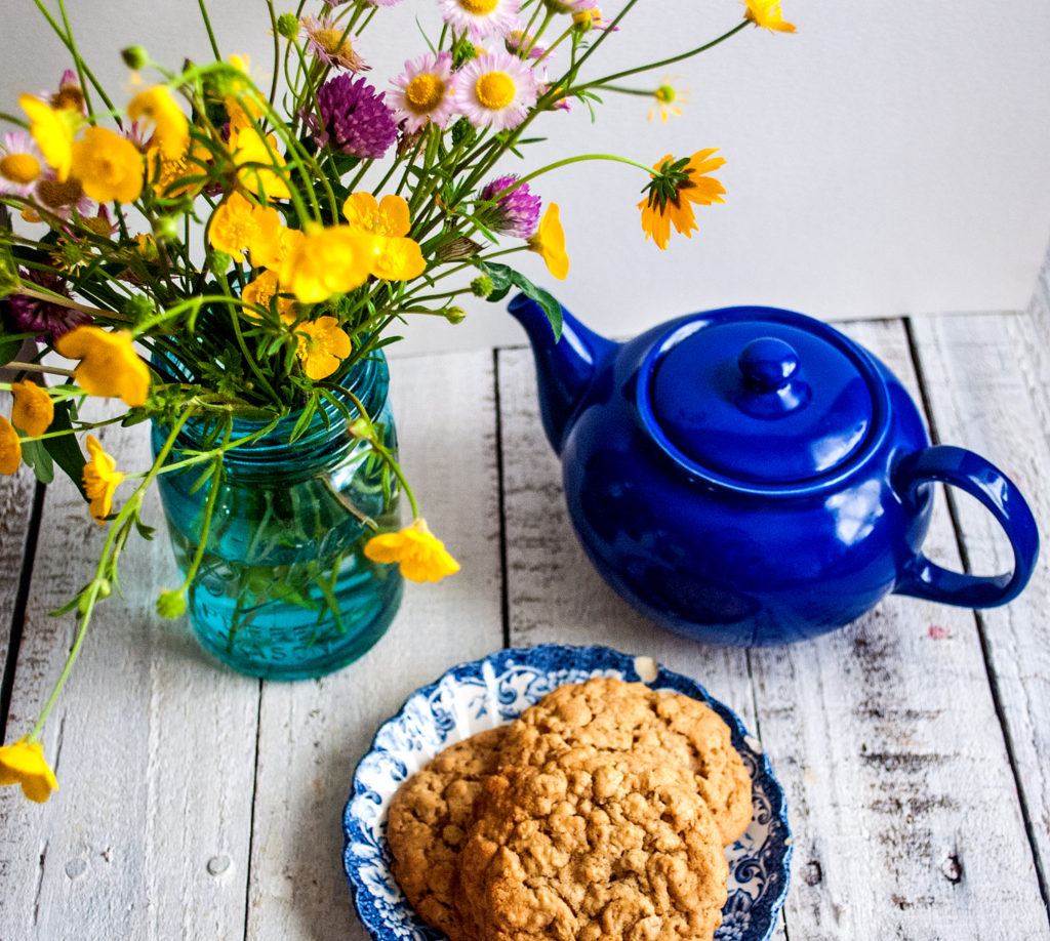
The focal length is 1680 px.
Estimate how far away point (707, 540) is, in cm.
65.8
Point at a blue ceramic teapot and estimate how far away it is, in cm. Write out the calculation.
Position in the image: (757, 476)
Edge pixels: (542, 396), (1031, 572)
Size in the image = √((1031 − 542)² + (572 − 396)²) = 520 px
Actual size ≈ 20.5 cm
Depth = focal length × actual size / size in the image = 1680 × 20.5 / 520 = 66.2 cm
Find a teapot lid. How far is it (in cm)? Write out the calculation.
Position in the image: (760, 397)
Edge pixels: (639, 384), (886, 408)
Size in the image = √((886 − 639)² + (408 − 384)²) = 248 px
Actual size ≈ 9.7 cm
Depth = focal length × actual size / size in the image = 1680 × 9.7 / 248 = 65.7 cm
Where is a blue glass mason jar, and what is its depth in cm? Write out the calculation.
Position in the image: (288, 537)
Edge pixels: (263, 676), (363, 360)
Size in the image = √((363 − 263)² + (676 − 360)²) = 331 px
Actual size ≈ 12.8 cm
Depth = focal length × actual size / size in the image = 1680 × 12.8 / 331 = 65.0 cm
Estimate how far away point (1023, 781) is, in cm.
69.7
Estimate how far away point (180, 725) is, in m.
0.716
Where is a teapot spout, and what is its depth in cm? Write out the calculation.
Position in the image: (560, 364)
Edge pixels: (530, 298), (560, 454)
Size in the image = √((560 − 530)² + (454 − 298)²) = 159 px
Actual size ≈ 6.6 cm
Depth = focal length × actual size / size in the image = 1680 × 6.6 / 159 = 69.7 cm
